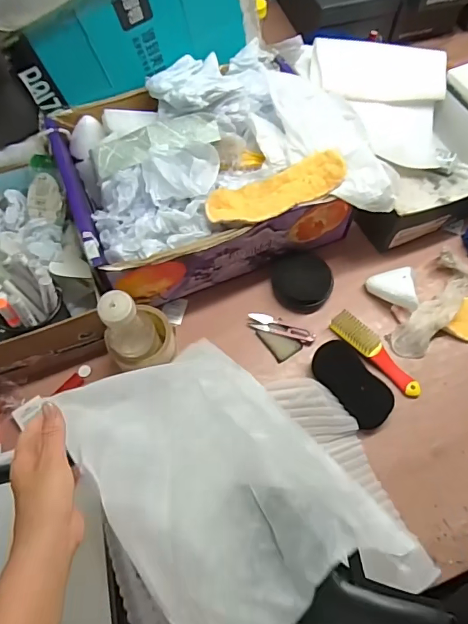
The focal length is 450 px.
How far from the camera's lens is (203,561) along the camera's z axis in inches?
13.02

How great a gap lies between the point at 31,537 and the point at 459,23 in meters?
1.27

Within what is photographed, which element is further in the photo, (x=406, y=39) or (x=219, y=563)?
(x=406, y=39)

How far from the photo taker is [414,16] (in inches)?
36.09

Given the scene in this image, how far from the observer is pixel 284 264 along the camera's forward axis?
2.330ft

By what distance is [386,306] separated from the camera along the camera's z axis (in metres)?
0.70

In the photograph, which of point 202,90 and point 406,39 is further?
point 406,39

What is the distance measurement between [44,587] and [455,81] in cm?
92.7

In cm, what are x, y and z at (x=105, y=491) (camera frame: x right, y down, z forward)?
(-11.3, 15.8, 39.4)

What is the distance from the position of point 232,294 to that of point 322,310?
14.6 centimetres

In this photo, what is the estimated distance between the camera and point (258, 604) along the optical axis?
301 mm

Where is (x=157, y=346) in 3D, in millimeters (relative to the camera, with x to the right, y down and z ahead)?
(-102, 46, 596)

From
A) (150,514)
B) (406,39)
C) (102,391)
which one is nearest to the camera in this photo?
(150,514)

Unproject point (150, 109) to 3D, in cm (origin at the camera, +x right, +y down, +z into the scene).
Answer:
(-13.6, -32.9, 72.5)

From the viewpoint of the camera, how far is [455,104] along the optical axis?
0.79 meters

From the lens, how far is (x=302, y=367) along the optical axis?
0.65 meters

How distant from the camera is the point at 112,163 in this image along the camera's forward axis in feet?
2.22

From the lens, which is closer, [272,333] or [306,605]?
[306,605]

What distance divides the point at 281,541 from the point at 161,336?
345 millimetres

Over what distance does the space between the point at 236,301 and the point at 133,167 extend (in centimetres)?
25.6

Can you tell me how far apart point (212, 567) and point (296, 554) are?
0.07 m

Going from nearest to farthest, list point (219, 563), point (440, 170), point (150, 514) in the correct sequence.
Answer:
point (219, 563)
point (150, 514)
point (440, 170)

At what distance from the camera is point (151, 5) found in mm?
625
